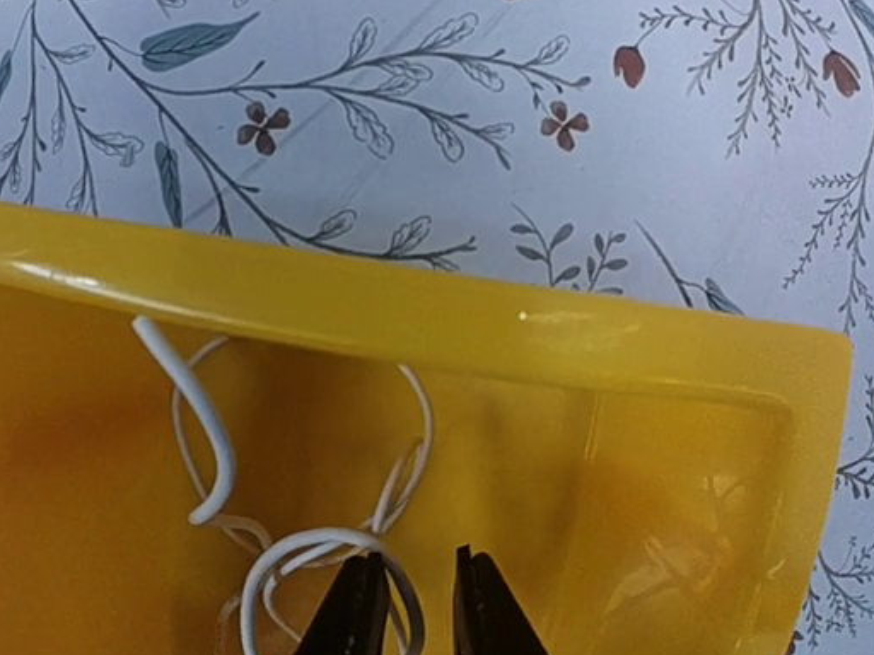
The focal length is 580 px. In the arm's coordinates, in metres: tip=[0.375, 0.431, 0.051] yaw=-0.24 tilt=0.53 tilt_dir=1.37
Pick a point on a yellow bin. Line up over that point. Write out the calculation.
Yellow bin: pixel (101, 589)
Where the gripper would land: (418, 515)
Gap right in the image ≈ -0.059 m
Gap up in the image ≈ -0.006 m
Image right, in the arm's axes = (cos(yaw), sin(yaw)) = (cos(-0.24), sin(-0.24)) = (0.971, -0.238)
Image up, in the arm's axes = (-sin(yaw), cos(yaw)) = (0.238, 0.971)
Move = gap right · image right + gap up · image up = -0.059 · (0.971, -0.238) + (-0.006) · (0.238, 0.971) = (-0.059, 0.008) m
Target = tip + move = (0.375, 0.431) + (-0.059, 0.008) = (0.316, 0.439) m
Distance to move = √((-0.059)² + 0.008²) = 0.060 m
Lined up to begin with (within 0.02 m)? 0.060 ≥ 0.02, so no
